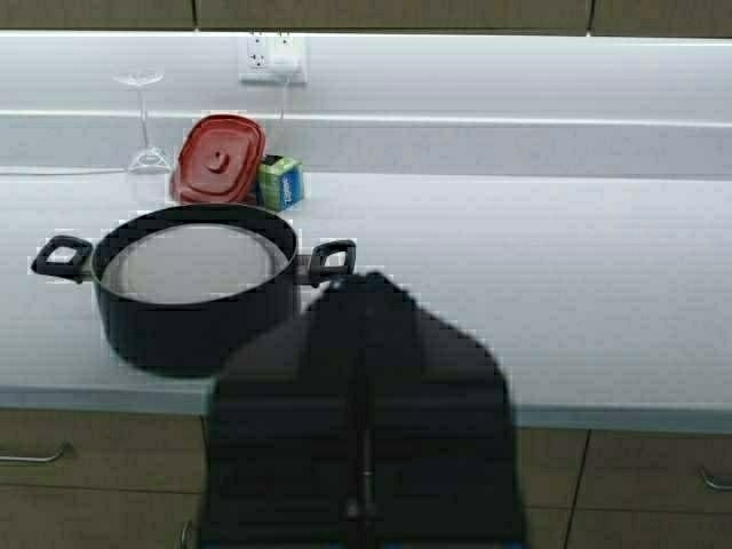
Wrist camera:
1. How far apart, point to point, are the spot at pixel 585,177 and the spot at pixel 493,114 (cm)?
It comes to 18.4cm.
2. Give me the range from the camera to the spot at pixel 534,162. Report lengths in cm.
The depth is 120.2cm.
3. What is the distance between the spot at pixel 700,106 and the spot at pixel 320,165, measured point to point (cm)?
Estimated: 61.2cm.
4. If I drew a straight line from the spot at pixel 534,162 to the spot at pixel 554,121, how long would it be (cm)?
Somewhere around 7.4cm.
